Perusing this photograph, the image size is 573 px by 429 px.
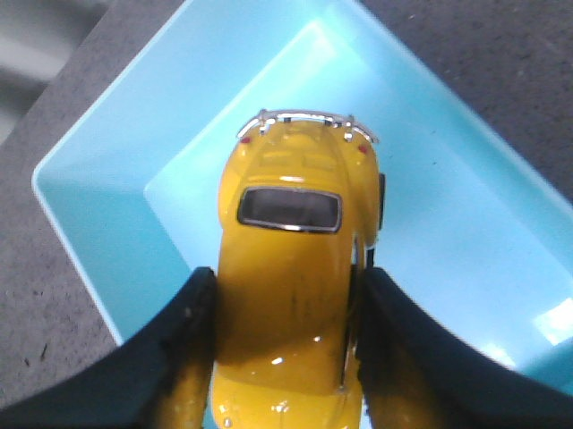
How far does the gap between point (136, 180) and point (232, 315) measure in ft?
0.97

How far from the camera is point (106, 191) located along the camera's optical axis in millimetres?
350

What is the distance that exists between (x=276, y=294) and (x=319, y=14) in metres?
0.28

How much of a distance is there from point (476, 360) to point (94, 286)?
0.26m

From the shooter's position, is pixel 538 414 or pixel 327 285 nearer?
pixel 538 414

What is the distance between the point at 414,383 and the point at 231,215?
0.181 feet

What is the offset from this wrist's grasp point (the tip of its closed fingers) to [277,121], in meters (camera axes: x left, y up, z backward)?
(0.002, 0.054, -0.009)

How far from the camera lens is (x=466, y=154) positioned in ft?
0.96

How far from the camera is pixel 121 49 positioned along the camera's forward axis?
0.42 m

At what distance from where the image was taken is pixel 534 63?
0.952ft

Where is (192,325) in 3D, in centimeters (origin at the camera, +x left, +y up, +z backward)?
(1.8, -2.4, -8.2)

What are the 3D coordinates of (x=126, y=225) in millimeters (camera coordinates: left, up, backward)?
(125, -23, -345)

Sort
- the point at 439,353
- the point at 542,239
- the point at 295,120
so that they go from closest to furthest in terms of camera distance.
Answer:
the point at 439,353, the point at 295,120, the point at 542,239

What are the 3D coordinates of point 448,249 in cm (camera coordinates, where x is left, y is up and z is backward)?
(-10.6, -3.5, -29.3)

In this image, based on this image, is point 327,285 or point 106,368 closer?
point 106,368

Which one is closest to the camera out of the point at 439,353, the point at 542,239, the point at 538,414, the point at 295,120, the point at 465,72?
the point at 538,414

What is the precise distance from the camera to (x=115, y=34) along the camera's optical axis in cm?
42.8

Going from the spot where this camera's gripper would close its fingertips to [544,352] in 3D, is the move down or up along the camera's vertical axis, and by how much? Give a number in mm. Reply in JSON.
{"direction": "down", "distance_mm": 61}

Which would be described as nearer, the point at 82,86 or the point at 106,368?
the point at 106,368

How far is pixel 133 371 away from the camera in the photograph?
0.07 metres

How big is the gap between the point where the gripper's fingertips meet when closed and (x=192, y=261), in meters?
0.26

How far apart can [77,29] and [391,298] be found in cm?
45.5

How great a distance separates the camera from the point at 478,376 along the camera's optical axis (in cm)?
6.6

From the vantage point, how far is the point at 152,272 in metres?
0.33

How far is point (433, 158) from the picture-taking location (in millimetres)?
302

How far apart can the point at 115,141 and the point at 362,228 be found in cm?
25.3

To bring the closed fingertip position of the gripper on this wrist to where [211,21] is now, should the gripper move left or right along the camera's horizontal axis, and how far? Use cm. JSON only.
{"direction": "left", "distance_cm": 4.7}
